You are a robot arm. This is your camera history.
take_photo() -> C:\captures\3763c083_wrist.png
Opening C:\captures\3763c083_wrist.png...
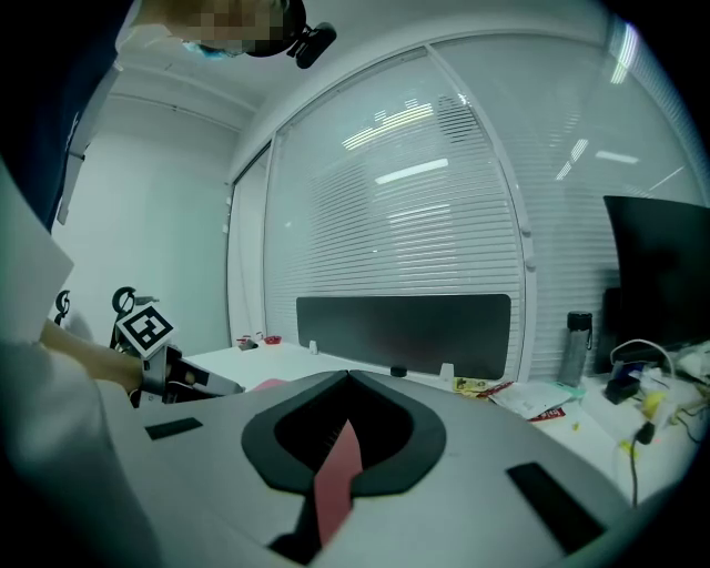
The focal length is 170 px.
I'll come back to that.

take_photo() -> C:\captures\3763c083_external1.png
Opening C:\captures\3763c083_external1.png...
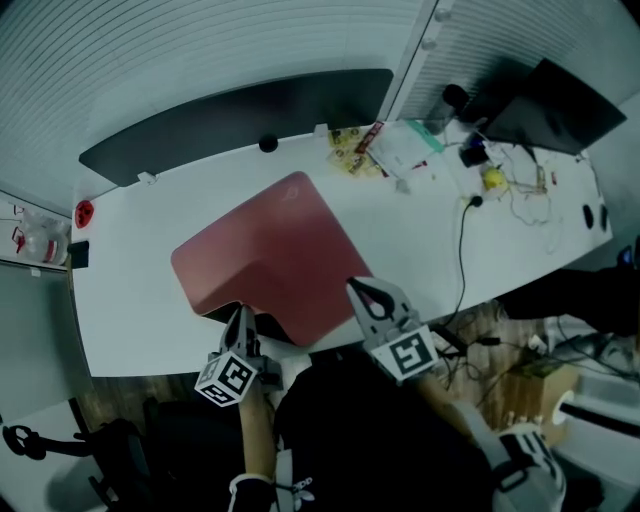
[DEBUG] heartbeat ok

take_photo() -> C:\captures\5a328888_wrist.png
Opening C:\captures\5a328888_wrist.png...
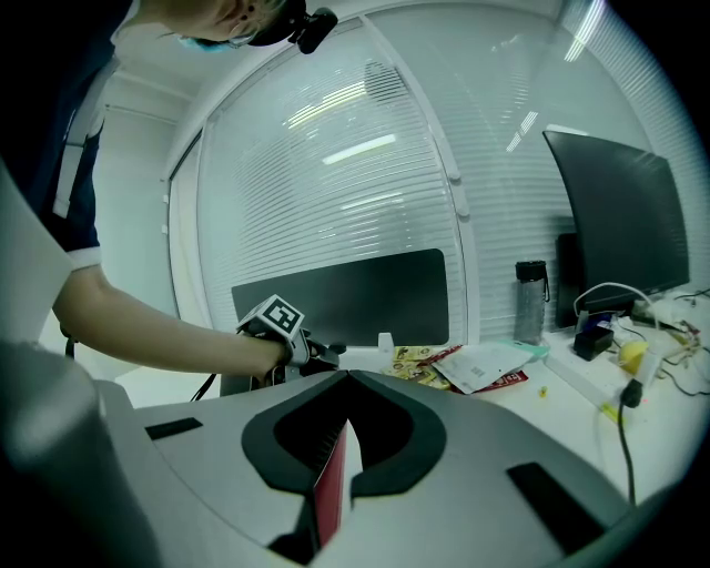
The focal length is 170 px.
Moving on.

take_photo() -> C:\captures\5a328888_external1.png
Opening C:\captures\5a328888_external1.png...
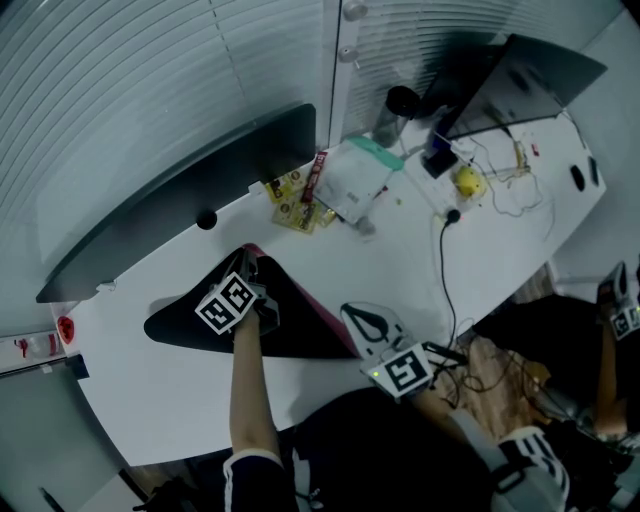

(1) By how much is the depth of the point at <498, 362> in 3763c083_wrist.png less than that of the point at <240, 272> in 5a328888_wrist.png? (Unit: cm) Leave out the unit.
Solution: 31.6
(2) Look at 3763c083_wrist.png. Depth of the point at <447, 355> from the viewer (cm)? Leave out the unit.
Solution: 42.7
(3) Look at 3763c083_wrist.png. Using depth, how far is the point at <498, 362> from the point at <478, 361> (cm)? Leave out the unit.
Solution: 5.6
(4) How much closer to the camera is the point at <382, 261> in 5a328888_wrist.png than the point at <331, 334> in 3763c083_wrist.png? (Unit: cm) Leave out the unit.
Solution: 26.1
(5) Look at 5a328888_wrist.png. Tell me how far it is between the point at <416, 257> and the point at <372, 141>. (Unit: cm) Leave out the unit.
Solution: 36.6
